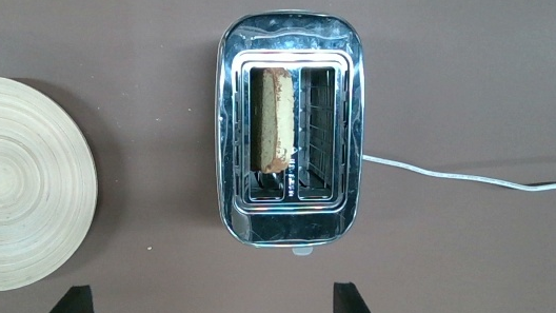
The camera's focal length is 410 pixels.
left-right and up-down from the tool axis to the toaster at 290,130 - Right by 2.5 in / up by 1.7 in
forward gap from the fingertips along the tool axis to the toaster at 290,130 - 10.4 in
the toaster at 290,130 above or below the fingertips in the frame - Above
